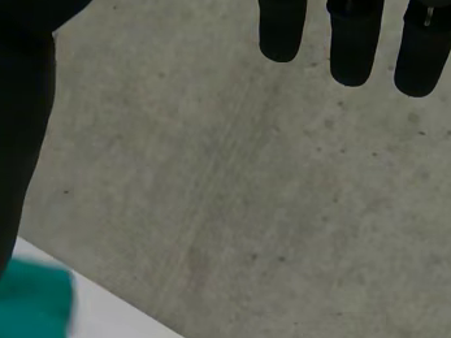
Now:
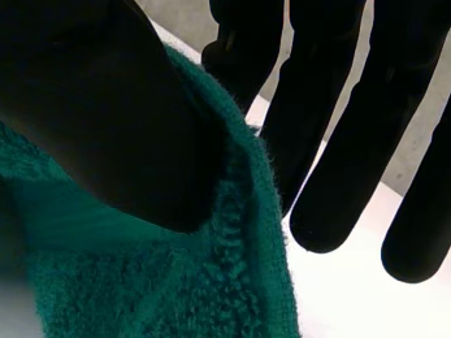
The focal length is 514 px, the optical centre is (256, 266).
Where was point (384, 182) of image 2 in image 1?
out of view
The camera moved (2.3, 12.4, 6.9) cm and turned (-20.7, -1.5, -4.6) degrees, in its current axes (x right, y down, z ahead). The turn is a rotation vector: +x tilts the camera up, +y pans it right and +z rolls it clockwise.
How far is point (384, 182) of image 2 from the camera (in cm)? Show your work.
Same point in image 1: out of view, so can't triangulate
Estimated depth ≈ 64.8 cm
